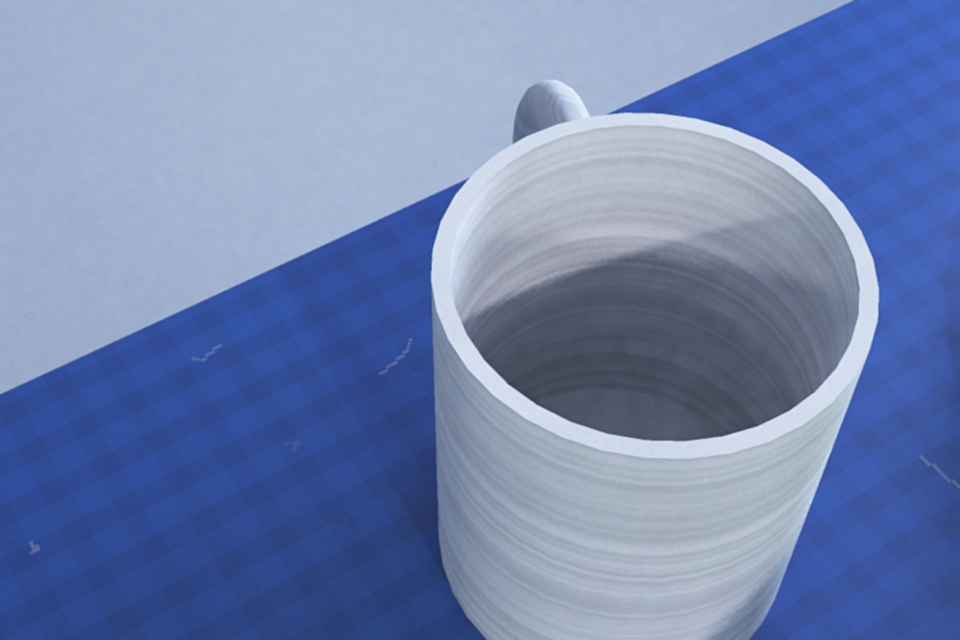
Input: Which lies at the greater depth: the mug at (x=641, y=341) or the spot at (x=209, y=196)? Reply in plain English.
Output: The spot at (x=209, y=196) sits farther back.
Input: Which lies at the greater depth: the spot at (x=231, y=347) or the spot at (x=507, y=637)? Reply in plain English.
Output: The spot at (x=231, y=347) sits farther back.
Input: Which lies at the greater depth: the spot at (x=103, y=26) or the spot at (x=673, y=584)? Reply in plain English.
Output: The spot at (x=103, y=26) sits farther back.
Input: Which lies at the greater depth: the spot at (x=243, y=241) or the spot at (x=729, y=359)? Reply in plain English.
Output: The spot at (x=243, y=241) sits farther back.
